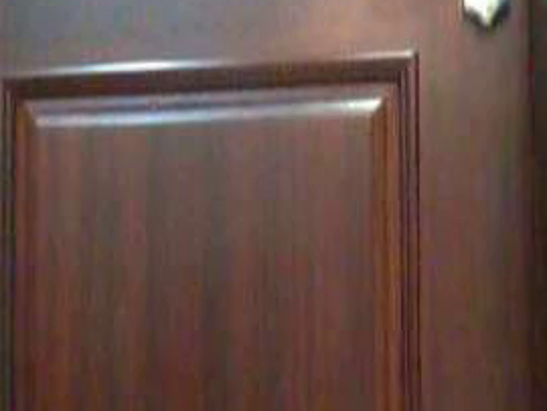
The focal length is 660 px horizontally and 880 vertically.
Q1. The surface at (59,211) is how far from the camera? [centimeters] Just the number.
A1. 71.2

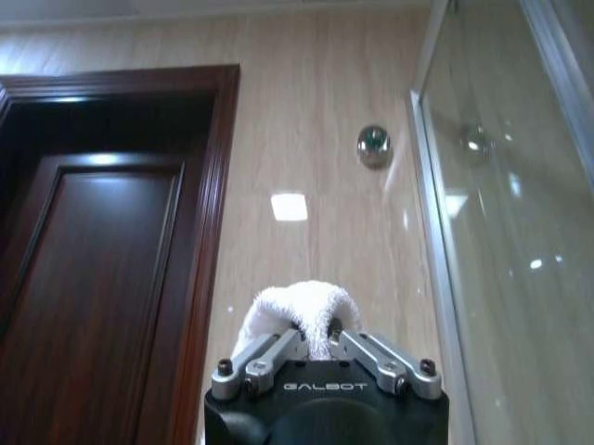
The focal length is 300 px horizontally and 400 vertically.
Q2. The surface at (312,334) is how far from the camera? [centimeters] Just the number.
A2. 17.3

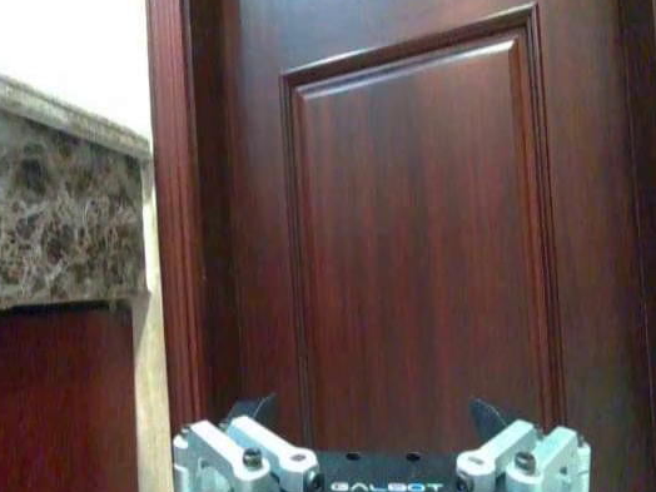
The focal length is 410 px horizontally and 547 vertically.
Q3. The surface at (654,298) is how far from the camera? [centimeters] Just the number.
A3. 53.1

